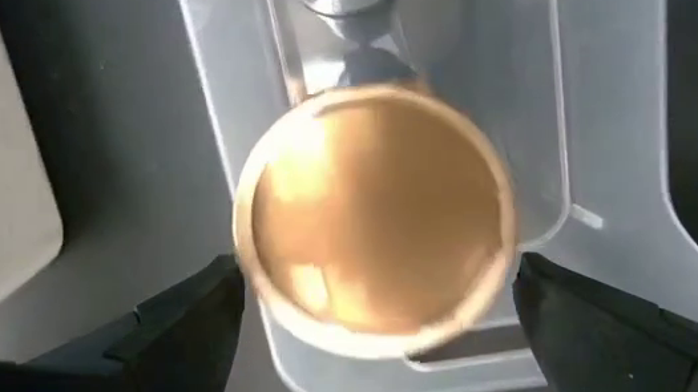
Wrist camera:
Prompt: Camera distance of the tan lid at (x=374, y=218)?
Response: 9.3 cm

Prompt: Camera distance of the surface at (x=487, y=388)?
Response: 14.3 cm

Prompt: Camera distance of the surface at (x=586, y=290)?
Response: 8.3 cm

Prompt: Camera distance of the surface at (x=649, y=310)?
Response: 7.4 cm

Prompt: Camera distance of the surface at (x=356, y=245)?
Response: 9.4 cm

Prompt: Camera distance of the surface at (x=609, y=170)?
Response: 18.9 cm

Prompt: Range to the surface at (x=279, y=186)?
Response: 9.3 cm

